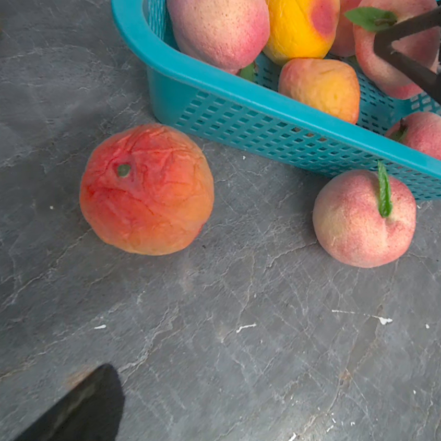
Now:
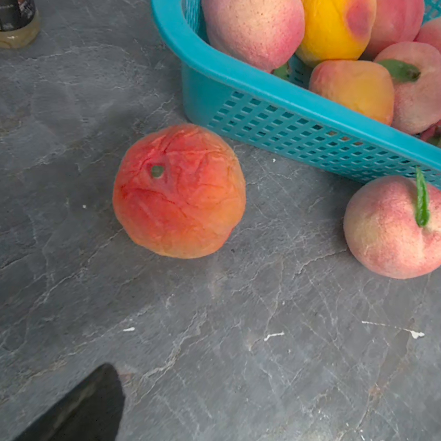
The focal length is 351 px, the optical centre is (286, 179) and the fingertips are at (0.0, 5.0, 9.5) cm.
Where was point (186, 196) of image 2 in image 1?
[152, 194]
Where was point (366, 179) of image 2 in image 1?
[334, 173]
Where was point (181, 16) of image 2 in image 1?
[143, 19]
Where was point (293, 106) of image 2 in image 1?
[257, 106]
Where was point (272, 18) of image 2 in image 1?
[237, 18]
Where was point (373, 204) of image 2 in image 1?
[339, 197]
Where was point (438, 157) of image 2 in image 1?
[398, 151]
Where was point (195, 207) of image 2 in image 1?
[162, 204]
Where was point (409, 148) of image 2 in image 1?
[371, 144]
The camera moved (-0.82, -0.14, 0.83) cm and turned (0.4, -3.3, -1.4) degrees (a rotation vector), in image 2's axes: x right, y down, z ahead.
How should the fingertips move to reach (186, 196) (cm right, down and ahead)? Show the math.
Match in image 1: (152, 194)
Lens distortion: small
Corrected for the turn = (152, 194) rotated by (-0.4, 3.3, 1.4) degrees = (174, 193)
Disparity in x = 174 - 186 = -12 px
Pixels from centre = 174 - 286 = -112 px
Depth = (focal length * move right - pixels from centre * move ahead) / disparity = (351 * (-0.82) - (-112) * 0.83) / (-12) = (-287.82 - (-92.96)) / (-12) = -194.86 / (-12) = 16.2 cm
Right of the camera = (x - centre x) * depth / focal length = (186 - 286) * 16.2 / 351 = -4.6 cm
Down from the camera = (y - centre y) * depth / focal length = (196 - 179) * 16.2 / 351 = 0.8 cm
From the fingertips = (right, down, depth) - fingertips = (-4.6, 0.8, 16.2) - (0.0, 5.0, 9.5) = (-4.6, -4.2, 6.7) cm
Between the fingers? no
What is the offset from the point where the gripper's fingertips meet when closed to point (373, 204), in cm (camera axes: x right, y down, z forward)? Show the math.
Match in image 1: (339, 197)
Lens distortion: small
Corrected for the turn = (339, 197) rotated by (-0.4, 3.3, 1.4) degrees = (359, 201)
Disparity in x = 359 - 373 = -14 px
Pixels from centre = 359 - 286 = 73 px
Depth = (focal length * move right - pixels from centre * move ahead) / disparity = (351 * (-0.82) - 73 * 0.83) / (-14) = (-287.82 - 60.59) / (-14) = -348.41 / (-14) = 24.9 cm
Right of the camera: about 6.2 cm
Down from the camera: about 1.6 cm
From the fingertips = (right, down, depth) - fingertips = (6.2, 1.6, 24.9) - (0.0, 5.0, 9.5) = (6.2, -3.4, 15.4) cm
Between the fingers? no
